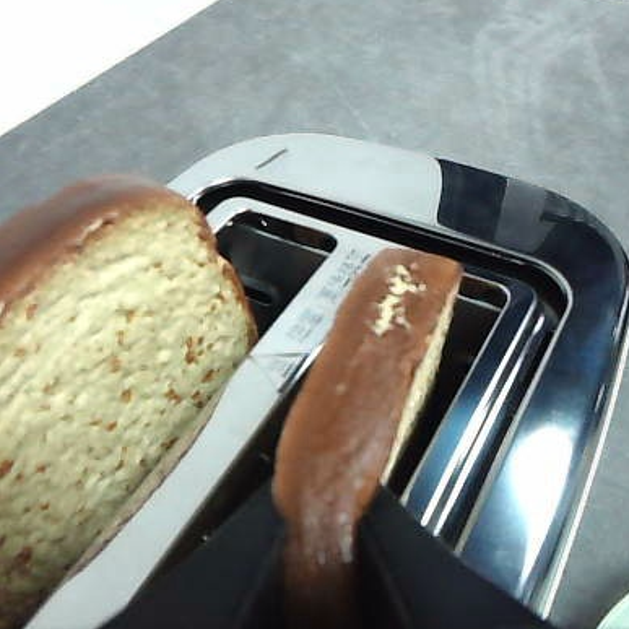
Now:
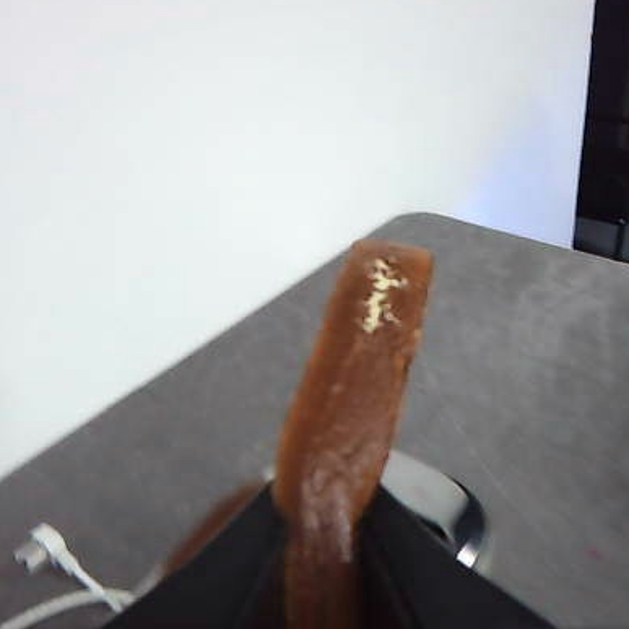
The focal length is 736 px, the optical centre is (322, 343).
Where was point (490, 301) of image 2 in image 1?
[437, 44]
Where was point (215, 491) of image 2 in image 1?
hidden
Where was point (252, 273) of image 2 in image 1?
[95, 9]
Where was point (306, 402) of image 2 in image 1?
moved
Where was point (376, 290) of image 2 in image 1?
moved
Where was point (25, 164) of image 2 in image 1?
out of view
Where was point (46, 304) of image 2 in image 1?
out of view
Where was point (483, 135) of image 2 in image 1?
out of view
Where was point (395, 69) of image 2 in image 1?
out of view
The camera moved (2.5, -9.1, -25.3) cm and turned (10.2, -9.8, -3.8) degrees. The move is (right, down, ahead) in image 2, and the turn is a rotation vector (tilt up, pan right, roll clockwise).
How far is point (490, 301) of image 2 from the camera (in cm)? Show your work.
Same point in image 1: (437, 44)
Lens distortion: small
Corrected for the turn = (437, 44) rotated by (-10.2, 9.8, 3.8) degrees = (576, 191)
Disparity in y = 191 − 301 = -110 px
Pixels from centre = 191 − 343 = -152 px
Depth = (focal length × move down − pixels from centre × move ahead) / disparity = (736 × (-9.1) − (-152) × (-25.3)) / (-110) = (-6697.6 − 3845.6) / (-110) = -10543.2 / (-110) = 95.8 cm
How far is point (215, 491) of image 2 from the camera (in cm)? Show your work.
Same point in image 1: hidden, so can't triangulate
Estimated depth ≈ 73.9 cm
